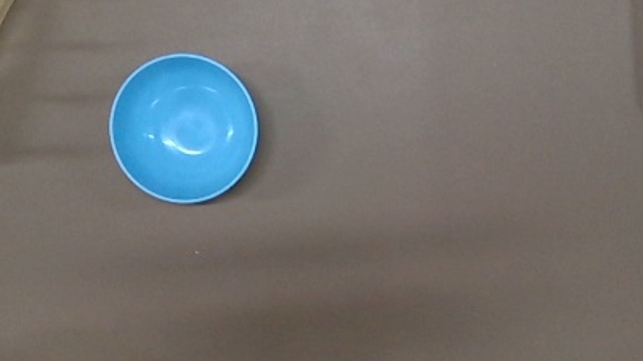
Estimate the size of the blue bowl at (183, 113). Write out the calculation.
True size: about 13.7 cm
Edge pixels: (131, 75), (236, 181)
Size in the image = sqrt((236 - 131)^2 + (181 - 75)^2) = 149 px
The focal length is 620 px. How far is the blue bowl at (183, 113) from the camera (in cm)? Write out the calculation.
Distance from the camera = focal length * true size / size in the image = 620 * 13.7 / 149 = 57.0 cm
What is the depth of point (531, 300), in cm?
61.2
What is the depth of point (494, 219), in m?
0.607
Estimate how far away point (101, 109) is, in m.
0.609
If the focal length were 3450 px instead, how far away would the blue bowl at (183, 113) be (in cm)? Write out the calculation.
Distance from the camera = focal length * true size / size in the image = 3450 * 13.7 / 149 = 317.2 cm
